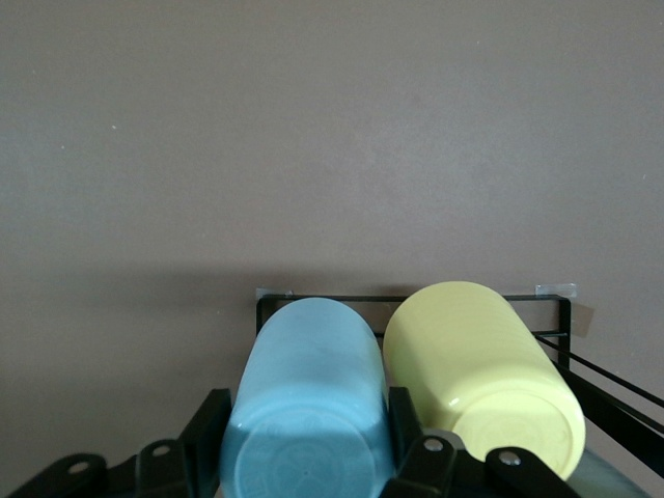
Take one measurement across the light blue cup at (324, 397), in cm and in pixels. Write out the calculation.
True size ≈ 5.4 cm
Endpoints: (237, 397), (384, 397)
Size in the image = 384 - 237 = 147 px
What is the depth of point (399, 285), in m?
0.303
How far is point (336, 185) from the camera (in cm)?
29.5
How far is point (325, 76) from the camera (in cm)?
28.8
